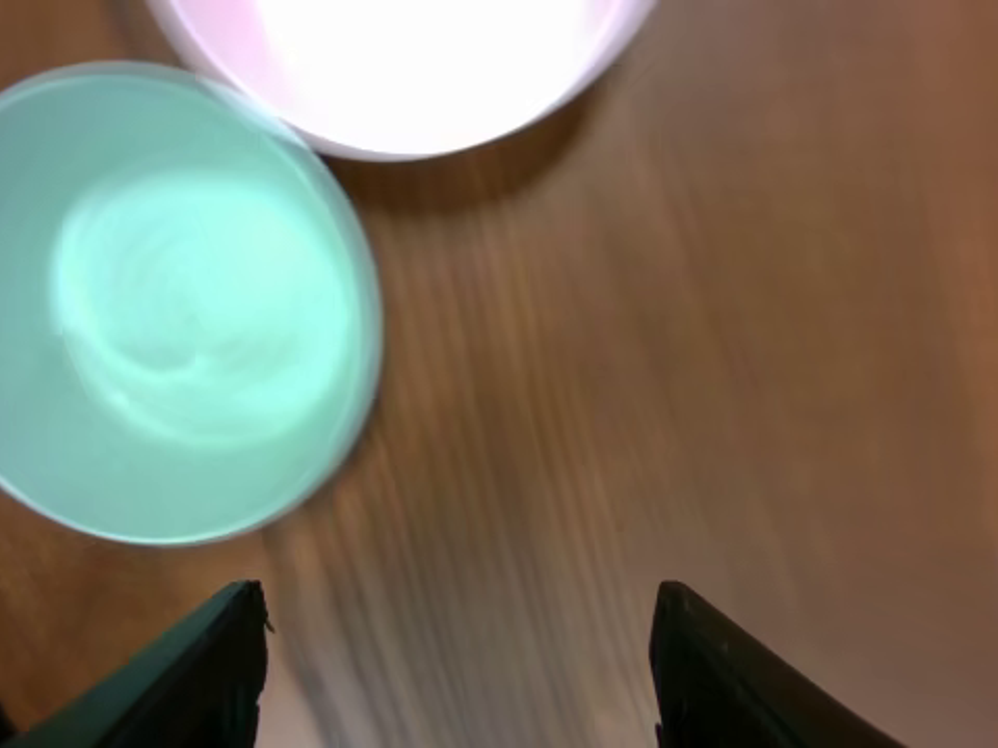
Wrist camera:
Prompt: The distance from the gripper fingertips to the pale green bowl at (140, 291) is what? Report lengths in inches. A rough figure will do. Just the number.
Response: 7

